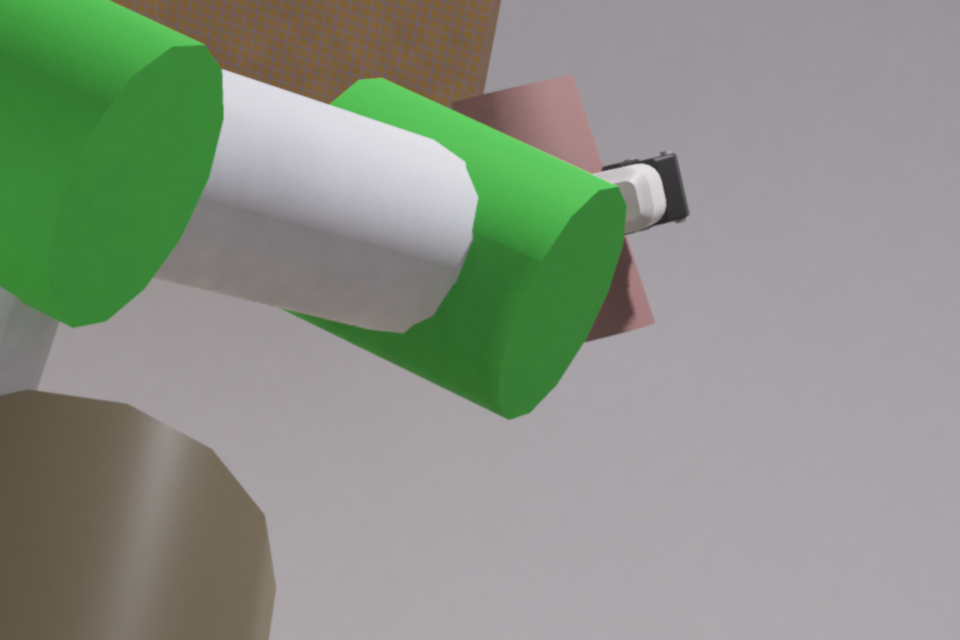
From the lens, the spot at pixel x=403, y=169 is about 1040 millimeters away.
The camera depth at the spot at pixel x=600, y=321 is 1348 millimeters.
The nearer to the camera, of the spot at pixel x=639, y=295 and the spot at pixel x=472, y=397, is the spot at pixel x=472, y=397.
Looking at the spot at pixel x=88, y=387 and the spot at pixel x=79, y=113, the one further back is the spot at pixel x=88, y=387.
Relative to the camera, the spot at pixel x=45, y=53 sits at a depth of 882 millimeters.
